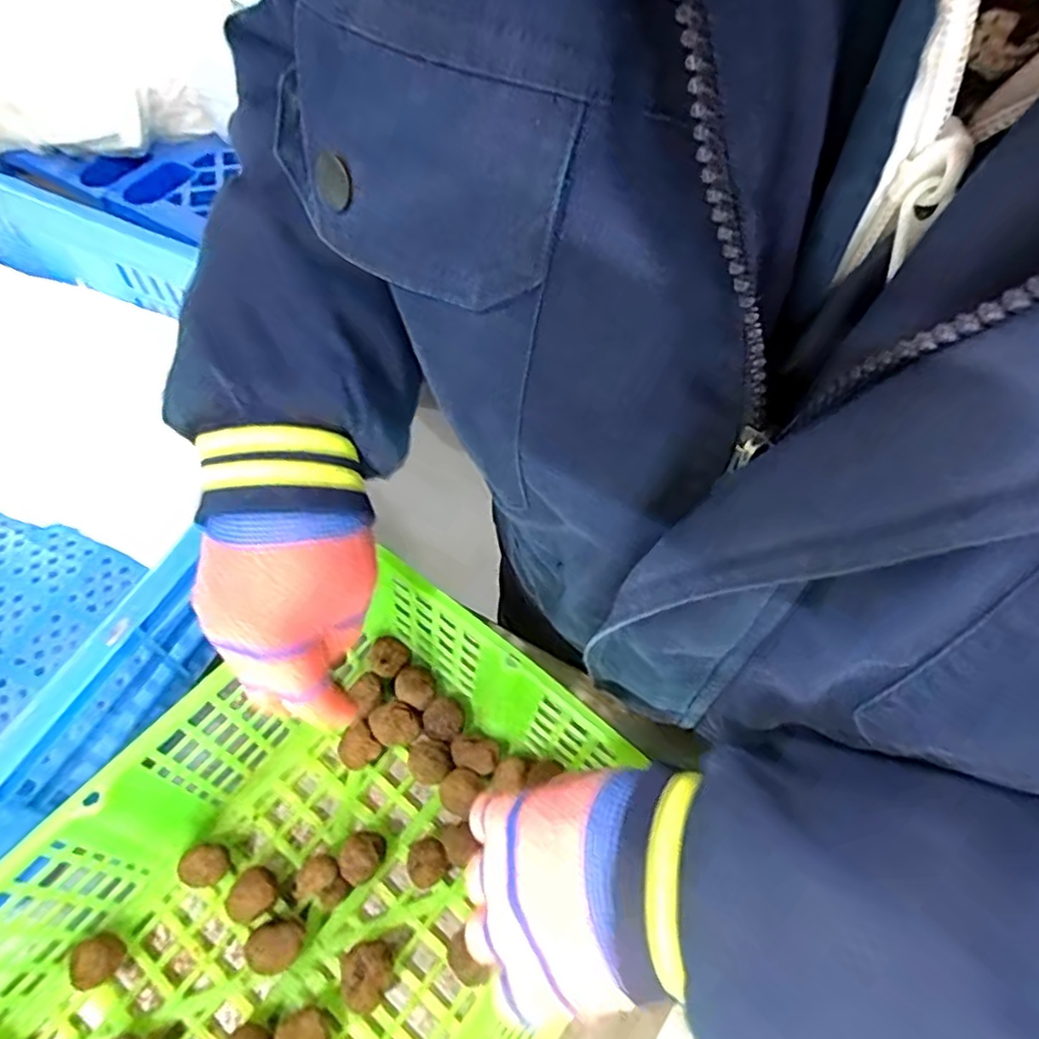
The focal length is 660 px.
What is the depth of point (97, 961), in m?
0.315
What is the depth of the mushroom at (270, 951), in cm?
33.5
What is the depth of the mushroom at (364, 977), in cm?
33.3
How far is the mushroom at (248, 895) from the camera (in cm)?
35.1
